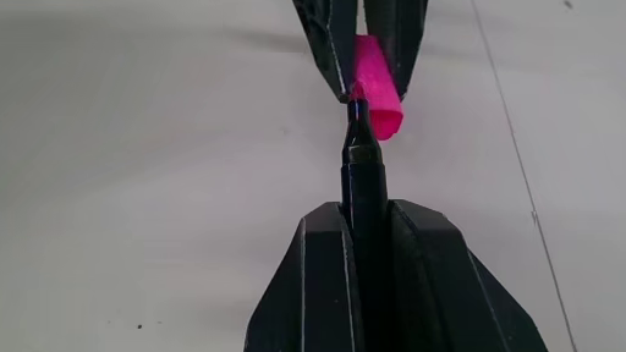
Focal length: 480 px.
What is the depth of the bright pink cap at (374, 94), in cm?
12.2
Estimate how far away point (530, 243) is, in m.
0.25
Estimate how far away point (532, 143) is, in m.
0.29
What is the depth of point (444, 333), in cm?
6.0
